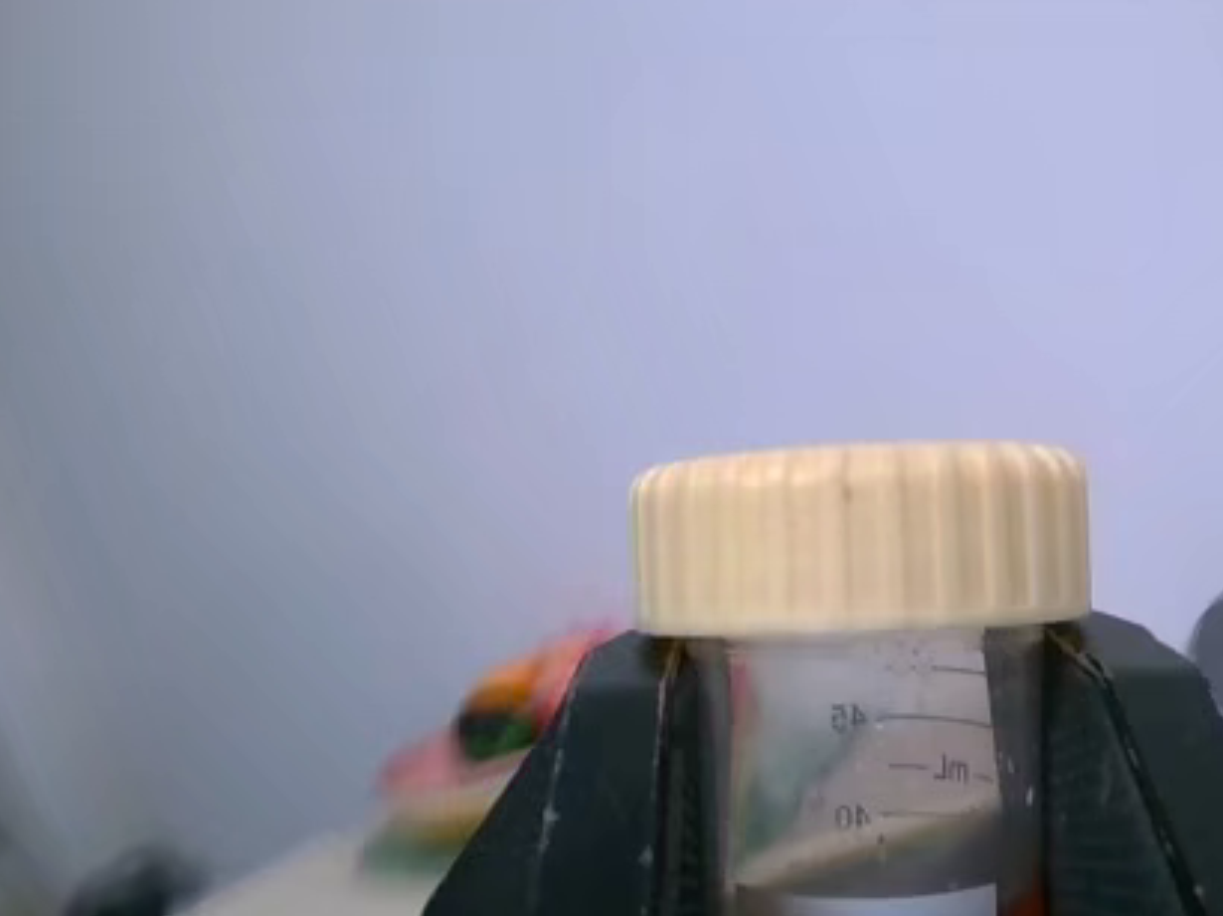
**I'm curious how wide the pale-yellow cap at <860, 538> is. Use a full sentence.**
Side to side, the width of the pale-yellow cap at <860, 538> is about 0.012 m.

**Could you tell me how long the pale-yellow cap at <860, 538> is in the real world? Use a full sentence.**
The true length of the pale-yellow cap at <860, 538>, not its pixel size, is 0.033 m.

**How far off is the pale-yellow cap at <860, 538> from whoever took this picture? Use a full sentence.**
The z-distance from the camera to the pale-yellow cap at <860, 538> is 0.077 m.

